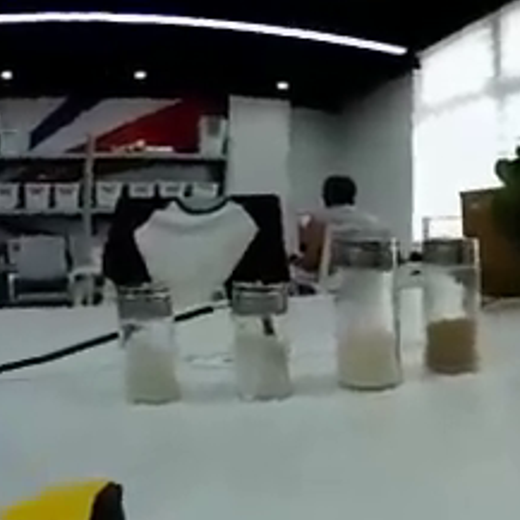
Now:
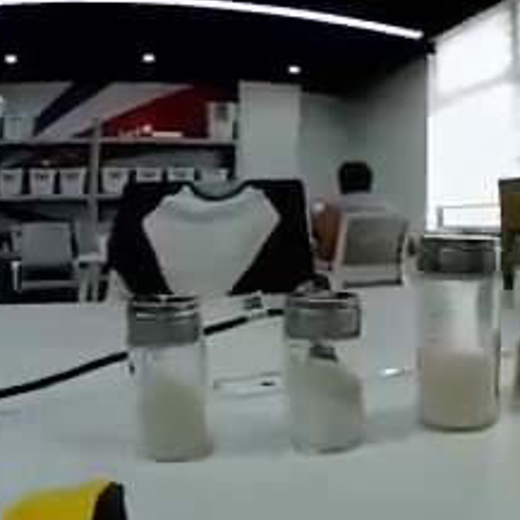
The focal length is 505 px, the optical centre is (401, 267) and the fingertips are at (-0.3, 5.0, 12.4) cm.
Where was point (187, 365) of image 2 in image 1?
[163, 335]
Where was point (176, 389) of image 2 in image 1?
[152, 350]
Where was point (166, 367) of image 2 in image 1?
[148, 338]
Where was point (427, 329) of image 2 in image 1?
[344, 311]
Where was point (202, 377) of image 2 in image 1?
[174, 349]
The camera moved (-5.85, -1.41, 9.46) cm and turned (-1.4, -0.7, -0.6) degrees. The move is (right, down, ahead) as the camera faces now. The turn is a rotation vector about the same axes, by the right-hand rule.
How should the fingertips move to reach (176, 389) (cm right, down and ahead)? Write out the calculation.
In image 1: (152, 350)
Lens distortion: large, but it has little effect on this depth
Corrected for the turn = (152, 350) rotated by (1.4, 0.7, 0.6) degrees = (160, 334)
Disparity in y = 334 - 389 = -55 px
Pixels from centre = 334 - 267 = 67 px
Depth = (focal length * move down - pixels from centre * move ahead) / disparity = (505 * (-1.41) - 67 * 9.46) / (-55) = (-712.05 - 633.82) / (-55) = -1345.87 / (-55) = 24.5 cm
Right of the camera ≈ -12.1 cm
Down from the camera ≈ 6.5 cm
Offset = (right, down, depth) - fingertips = (-12.1, 6.5, 24.5) - (-0.3, 5.0, 12.4) = (-11.8, 1.5, 12.1) cm
Would the fingertips close on that exact spot? no
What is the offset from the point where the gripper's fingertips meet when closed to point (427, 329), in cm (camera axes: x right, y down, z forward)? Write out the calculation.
In image 1: (344, 311)
Lens distortion: small
Corrected for the turn = (344, 311) rotated by (1.4, 0.7, 0.6) degrees = (350, 298)
Disparity in x = 350 - 427 = -77 px
Pixels from centre = 350 - 401 = -51 px
Depth = (focal length * move right - pixels from centre * move ahead) / disparity = (505 * (-5.85) - (-51) * 9.46) / (-77) = (-2954.25 - (-482.46)) / (-77) = -2471.79 / (-77) = 32.1 cm
Right of the camera = (x - centre x) * depth / focal length = (427 - 401) * 32.1 / 505 = 1.7 cm
Down from the camera = (y - centre y) * depth / focal length = (329 - 267) * 32.1 / 505 = 3.9 cm
Offset = (right, down, depth) - fingertips = (1.7, 3.9, 32.1) - (-0.3, 5.0, 12.4) = (2.0, -1.1, 19.7) cm
Would the fingertips close on that exact spot? no
